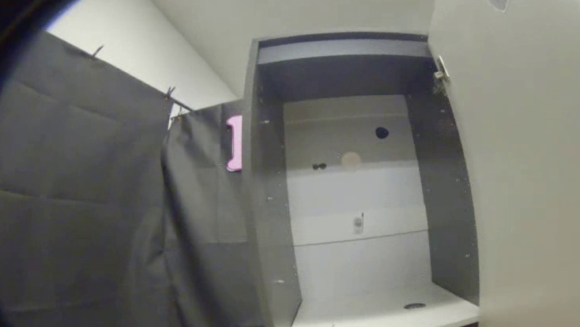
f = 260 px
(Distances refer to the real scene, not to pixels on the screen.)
[request] What's the spatial distance between the spot at [348, 17] and the spot at [312, 132]?
[reply] Roughly 189.8 cm.
[request] Camera distance of the spot at [294, 121]?
[reply] Roughly 74.4 cm.
[request] Can you tell me which is farther away, the spot at [348, 17] or the spot at [276, 54]?
[reply] The spot at [348, 17].
[request] Where along the depth axis is the spot at [312, 132], counting from the camera?
[reply] Roughly 72.7 cm.
[request] Could you estimate how far the spot at [154, 245] is from the camera?
[reply] Roughly 97.5 cm.
